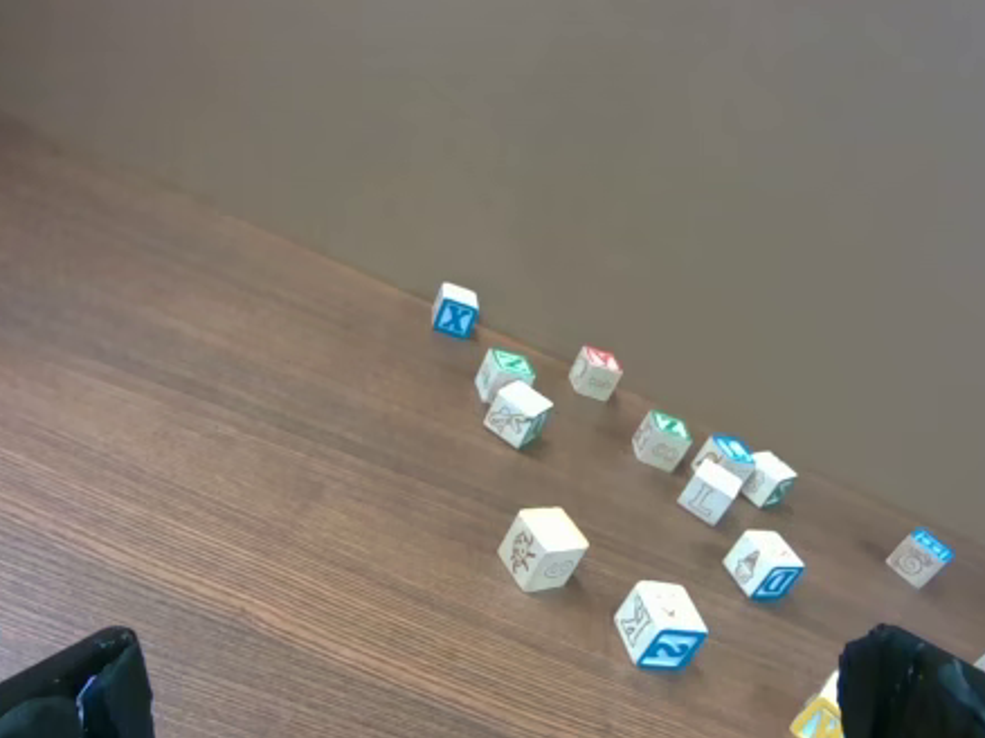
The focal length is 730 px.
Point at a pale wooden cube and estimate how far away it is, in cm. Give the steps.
Pixel: (543, 547)
Edge pixels: (517, 516), (565, 579)
Apparent span = sqrt((565 - 517)^2 + (579 - 516)^2) = 79 px
True span: about 4.1 cm
Distance from the camera = focal length * true span / apparent span = 730 * 4.1 / 79 = 37.9 cm
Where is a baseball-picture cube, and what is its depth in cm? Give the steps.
Pixel: (763, 563)
Edge pixels: (737, 540), (788, 590)
Apparent span = sqrt((788 - 737)^2 + (590 - 540)^2) = 71 px
True span: about 4.3 cm
Distance from the camera = focal length * true span / apparent span = 730 * 4.3 / 71 = 44.2 cm
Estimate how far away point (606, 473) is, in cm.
50.2
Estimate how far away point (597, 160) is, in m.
0.554
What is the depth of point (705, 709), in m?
0.353
